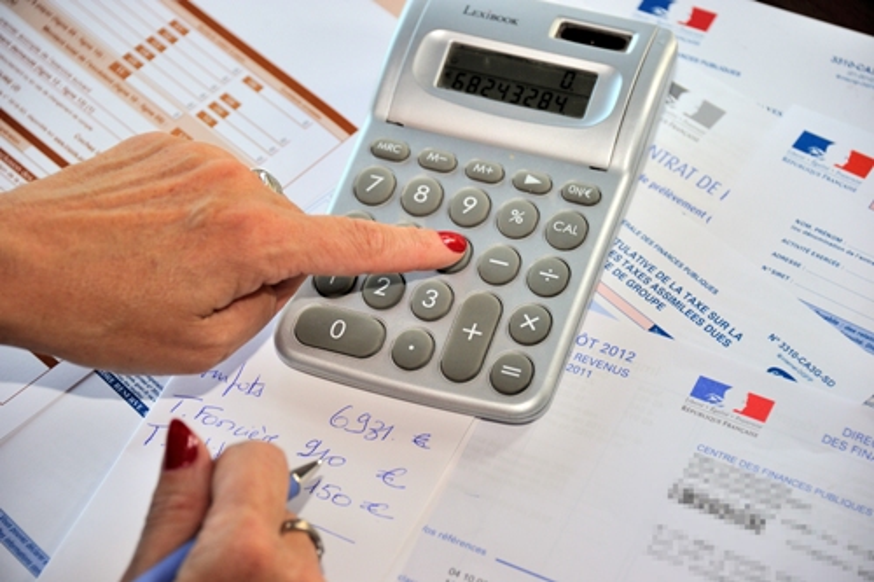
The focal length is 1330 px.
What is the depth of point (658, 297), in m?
0.490
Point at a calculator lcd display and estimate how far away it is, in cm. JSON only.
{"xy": [518, 81], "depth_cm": 51.5}
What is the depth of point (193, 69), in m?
0.571
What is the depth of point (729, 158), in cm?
52.3
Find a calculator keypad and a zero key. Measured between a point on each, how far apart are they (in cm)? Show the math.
Calculator keypad: pixel (490, 257), depth: about 47.9 cm
Zero key: pixel (339, 331), depth: about 47.4 cm
Gap across the image: about 6.0 cm
Depth gap = 47.9 - 47.4 = 0.5 cm
Straight-line distance = sqrt(gap across the image^2 + depth gap^2) = sqrt(6.0^2 + 0.5^2) = 6.0 cm
